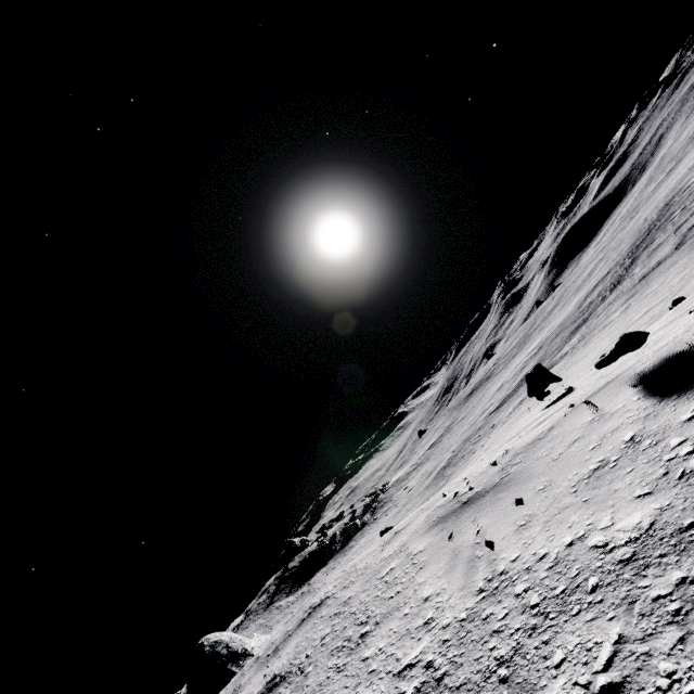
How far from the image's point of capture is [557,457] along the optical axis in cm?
272

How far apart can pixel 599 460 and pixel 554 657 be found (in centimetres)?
136

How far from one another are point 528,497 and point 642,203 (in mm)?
41506

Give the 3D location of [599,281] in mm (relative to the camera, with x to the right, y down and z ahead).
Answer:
(17676, -4600, 24328)

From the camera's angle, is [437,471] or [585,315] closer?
[585,315]

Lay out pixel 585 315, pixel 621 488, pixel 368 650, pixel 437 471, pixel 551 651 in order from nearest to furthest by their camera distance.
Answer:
pixel 551 651
pixel 621 488
pixel 368 650
pixel 585 315
pixel 437 471

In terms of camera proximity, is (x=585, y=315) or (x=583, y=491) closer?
(x=583, y=491)

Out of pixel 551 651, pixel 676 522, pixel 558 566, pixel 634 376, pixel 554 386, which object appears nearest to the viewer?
pixel 551 651

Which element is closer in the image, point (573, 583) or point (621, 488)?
point (573, 583)

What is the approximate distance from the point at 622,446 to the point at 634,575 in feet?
3.60

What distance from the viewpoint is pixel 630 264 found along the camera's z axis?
64.8 feet

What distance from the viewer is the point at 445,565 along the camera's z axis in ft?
8.28

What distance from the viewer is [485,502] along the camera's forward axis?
9.93ft

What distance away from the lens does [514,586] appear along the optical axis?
1729 mm

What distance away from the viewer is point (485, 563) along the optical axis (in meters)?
2.13

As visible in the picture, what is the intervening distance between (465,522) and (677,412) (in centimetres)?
172

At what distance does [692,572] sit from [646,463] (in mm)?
820

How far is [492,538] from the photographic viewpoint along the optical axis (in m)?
2.34

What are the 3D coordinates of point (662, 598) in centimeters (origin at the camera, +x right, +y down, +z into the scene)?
(102, 81, 112)

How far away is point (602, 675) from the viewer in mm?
1050

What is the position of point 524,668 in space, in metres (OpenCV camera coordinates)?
(0.65, 1.18, 1.27)

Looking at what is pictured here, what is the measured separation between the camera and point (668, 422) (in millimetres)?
1990

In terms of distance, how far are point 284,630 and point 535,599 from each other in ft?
13.7
